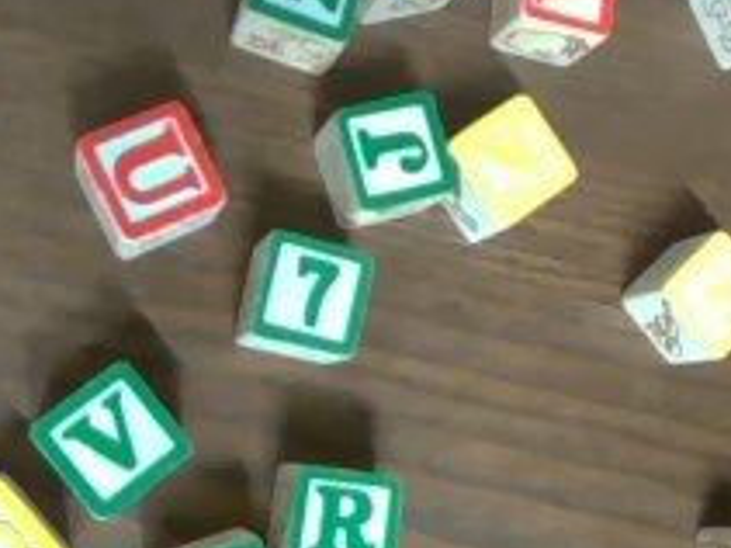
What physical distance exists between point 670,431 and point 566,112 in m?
0.11

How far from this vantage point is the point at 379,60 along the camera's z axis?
0.36m

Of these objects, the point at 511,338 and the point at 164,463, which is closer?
the point at 164,463

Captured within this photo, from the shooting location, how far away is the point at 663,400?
1.202 ft

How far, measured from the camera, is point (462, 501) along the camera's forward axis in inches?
13.59

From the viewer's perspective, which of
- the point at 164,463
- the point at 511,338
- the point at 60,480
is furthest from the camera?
the point at 511,338

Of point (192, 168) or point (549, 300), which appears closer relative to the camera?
point (192, 168)

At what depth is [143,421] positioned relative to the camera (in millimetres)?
295

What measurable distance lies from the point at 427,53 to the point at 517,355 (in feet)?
0.33

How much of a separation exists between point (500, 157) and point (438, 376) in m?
0.07

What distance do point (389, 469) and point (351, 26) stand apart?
0.13 m

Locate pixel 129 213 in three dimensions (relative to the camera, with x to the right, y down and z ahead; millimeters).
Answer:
(-61, -15, 302)

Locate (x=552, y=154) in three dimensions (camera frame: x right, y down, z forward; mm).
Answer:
(56, -35, 335)

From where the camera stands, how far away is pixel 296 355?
1.047ft

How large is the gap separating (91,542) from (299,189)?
119mm

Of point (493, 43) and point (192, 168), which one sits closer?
point (192, 168)

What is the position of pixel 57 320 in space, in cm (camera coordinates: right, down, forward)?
(-8.5, 1.4, 32.3)

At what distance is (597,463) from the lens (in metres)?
0.36

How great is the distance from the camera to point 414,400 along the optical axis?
34.6 cm

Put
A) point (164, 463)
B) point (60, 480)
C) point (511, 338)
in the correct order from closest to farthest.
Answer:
point (164, 463) → point (60, 480) → point (511, 338)

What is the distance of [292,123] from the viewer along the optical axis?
34.8 centimetres

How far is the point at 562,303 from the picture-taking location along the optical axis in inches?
14.27

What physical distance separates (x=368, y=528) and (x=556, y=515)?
0.249ft
